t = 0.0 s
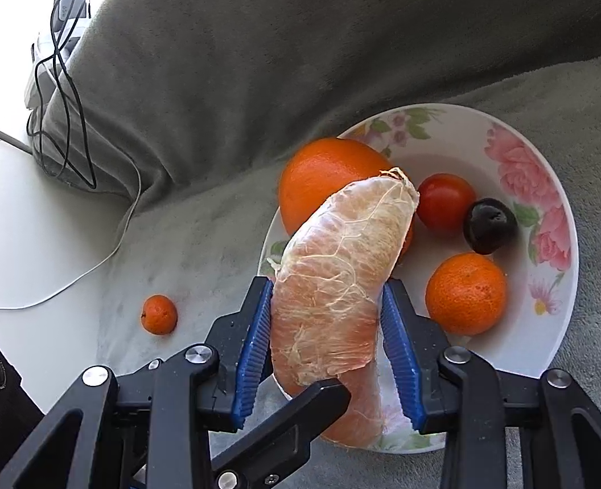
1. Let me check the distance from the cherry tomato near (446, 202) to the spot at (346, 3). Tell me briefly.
124mm
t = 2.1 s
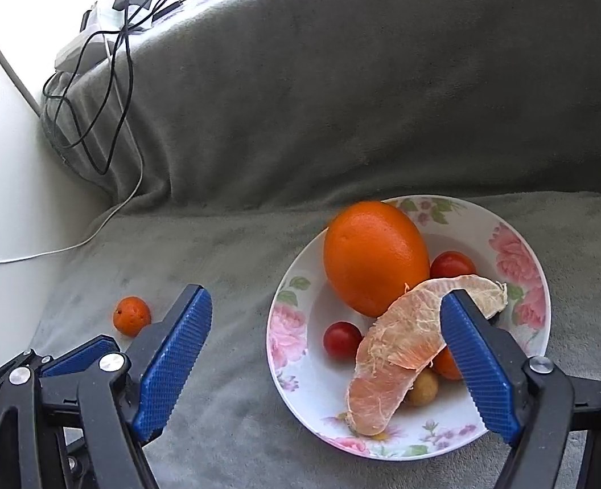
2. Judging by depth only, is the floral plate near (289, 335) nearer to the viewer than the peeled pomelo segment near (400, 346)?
No
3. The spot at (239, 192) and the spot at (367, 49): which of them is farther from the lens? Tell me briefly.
The spot at (239, 192) is the farther one.
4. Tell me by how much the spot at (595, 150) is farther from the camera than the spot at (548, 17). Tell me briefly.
By about 56mm.
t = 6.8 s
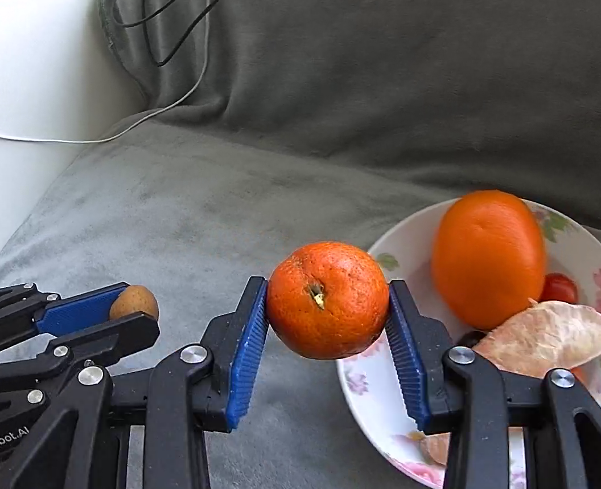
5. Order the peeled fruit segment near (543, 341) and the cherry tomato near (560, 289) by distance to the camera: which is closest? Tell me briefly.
The peeled fruit segment is nearer.
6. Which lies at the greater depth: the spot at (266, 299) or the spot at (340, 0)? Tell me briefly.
The spot at (340, 0) is the farther one.
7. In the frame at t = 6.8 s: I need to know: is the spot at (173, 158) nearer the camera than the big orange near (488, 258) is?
No
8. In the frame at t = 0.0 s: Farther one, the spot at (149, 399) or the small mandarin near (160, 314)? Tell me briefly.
The small mandarin near (160, 314) lies farther out.
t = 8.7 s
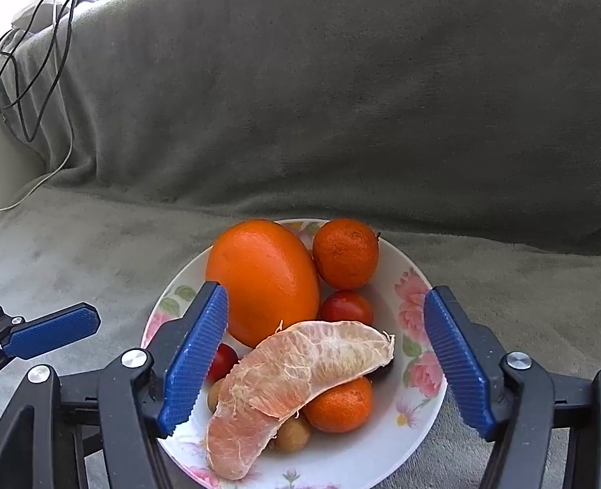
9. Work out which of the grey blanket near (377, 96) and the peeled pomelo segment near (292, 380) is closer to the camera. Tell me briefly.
Going with the peeled pomelo segment.
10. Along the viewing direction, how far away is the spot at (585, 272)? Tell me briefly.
It's roughly 190mm from the lens.
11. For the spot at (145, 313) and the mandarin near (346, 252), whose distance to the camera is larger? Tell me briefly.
My answer is the spot at (145, 313).
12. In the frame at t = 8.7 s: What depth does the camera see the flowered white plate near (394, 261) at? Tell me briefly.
Looks like 206mm.
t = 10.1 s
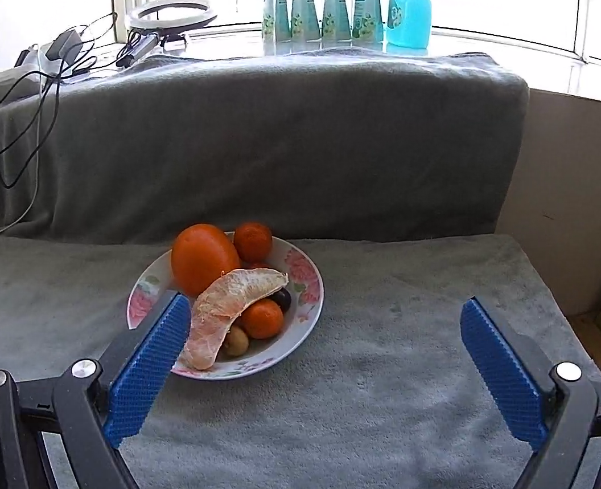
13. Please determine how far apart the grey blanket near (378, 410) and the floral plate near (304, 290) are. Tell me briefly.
Somewhere around 126mm.
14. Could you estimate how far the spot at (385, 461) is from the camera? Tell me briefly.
It's roughly 204mm from the lens.
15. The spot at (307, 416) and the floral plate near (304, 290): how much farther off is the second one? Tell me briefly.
by 77mm
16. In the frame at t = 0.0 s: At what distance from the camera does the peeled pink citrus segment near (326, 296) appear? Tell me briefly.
119mm from the camera.
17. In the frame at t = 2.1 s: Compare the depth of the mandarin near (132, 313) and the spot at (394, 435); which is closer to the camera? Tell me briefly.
Pretty sure it's the spot at (394, 435).
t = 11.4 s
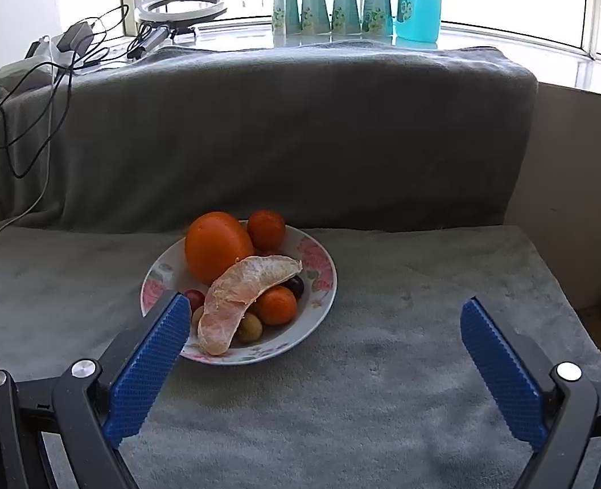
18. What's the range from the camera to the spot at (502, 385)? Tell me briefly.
79mm.
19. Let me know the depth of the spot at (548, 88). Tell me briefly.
I'd say 308mm.
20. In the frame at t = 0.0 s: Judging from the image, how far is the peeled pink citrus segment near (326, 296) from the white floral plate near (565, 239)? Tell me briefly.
approx 97mm
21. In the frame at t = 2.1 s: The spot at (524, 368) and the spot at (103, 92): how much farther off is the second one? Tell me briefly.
Depth difference is 249mm.
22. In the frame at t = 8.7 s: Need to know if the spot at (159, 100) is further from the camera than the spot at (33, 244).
No
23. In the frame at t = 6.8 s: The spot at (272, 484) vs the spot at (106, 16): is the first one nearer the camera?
Yes
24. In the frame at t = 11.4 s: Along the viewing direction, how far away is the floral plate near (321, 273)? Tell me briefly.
The floral plate near (321, 273) sits about 322mm away.
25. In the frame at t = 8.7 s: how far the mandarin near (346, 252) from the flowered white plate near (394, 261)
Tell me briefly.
About 37mm.
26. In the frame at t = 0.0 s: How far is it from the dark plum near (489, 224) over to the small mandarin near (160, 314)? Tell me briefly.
Just about 301mm.
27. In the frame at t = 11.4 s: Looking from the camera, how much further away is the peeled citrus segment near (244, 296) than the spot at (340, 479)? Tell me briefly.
By about 83mm.
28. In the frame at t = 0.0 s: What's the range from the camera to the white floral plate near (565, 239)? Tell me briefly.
109mm, roughly.
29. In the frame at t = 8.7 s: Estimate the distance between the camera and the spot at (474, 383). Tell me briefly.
Close to 72mm.
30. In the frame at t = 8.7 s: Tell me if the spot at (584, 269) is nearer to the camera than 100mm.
No
